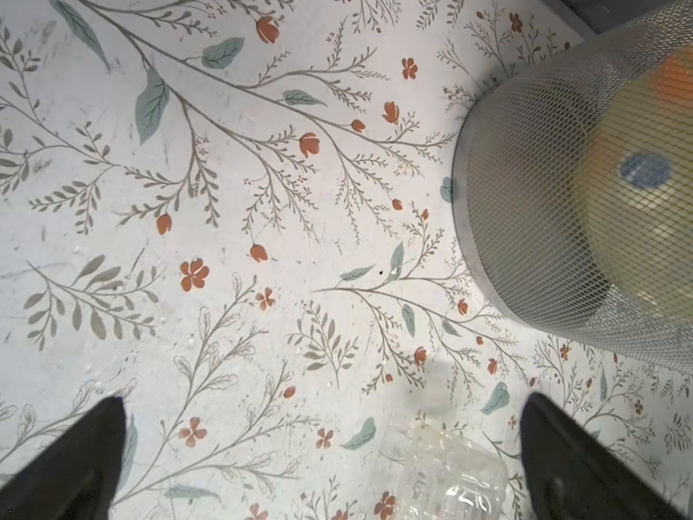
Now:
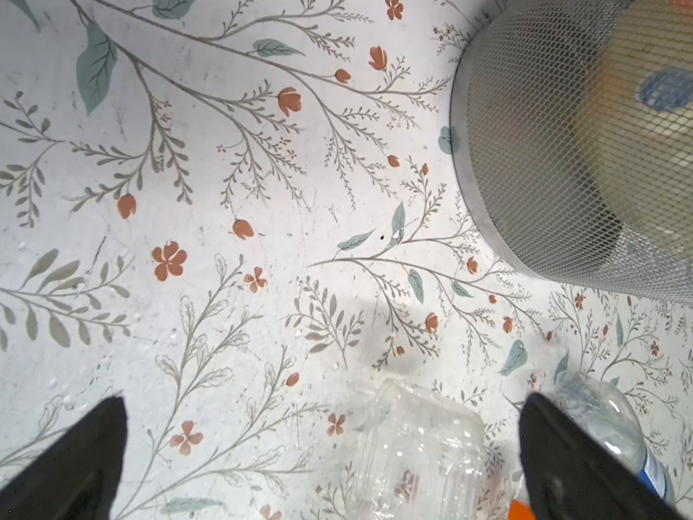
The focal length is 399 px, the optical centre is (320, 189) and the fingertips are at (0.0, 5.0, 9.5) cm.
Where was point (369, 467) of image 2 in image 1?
[351, 482]
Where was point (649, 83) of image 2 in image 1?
[628, 162]
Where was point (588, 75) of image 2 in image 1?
[586, 141]
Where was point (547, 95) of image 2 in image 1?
[548, 157]
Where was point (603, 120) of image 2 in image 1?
[589, 189]
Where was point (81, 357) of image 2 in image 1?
[113, 349]
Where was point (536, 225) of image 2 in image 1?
[529, 275]
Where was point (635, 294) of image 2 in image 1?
[622, 353]
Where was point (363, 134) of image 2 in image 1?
[371, 178]
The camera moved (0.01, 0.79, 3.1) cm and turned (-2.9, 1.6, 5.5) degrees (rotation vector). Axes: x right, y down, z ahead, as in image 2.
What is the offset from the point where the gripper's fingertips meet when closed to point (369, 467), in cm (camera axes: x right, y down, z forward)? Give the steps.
Same point in image 1: (351, 482)
Lens distortion: small, but non-square pixels can throw off triangulation
Depth by eye ≈ 23.5 cm
Right of the camera ≈ 2.9 cm
Down from the camera ≈ 15.3 cm
Offset = (right, down, depth) - fingertips = (2.9, 15.3, 23.5) - (0.0, 5.0, 9.5) = (2.9, 10.3, 14.0) cm
If I closed now, would that point be between the fingertips? no
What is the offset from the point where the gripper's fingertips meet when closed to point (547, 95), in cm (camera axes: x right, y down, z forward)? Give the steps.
Same point in image 1: (548, 157)
Lens distortion: small, but non-square pixels can throw off triangulation
Depth by eye ≈ 23.5 cm
Right of the camera ≈ 13.4 cm
Down from the camera ≈ -5.2 cm
Offset = (right, down, depth) - fingertips = (13.4, -5.2, 23.5) - (0.0, 5.0, 9.5) = (13.4, -10.2, 14.0) cm
If I closed now, would that point be between the fingertips? no
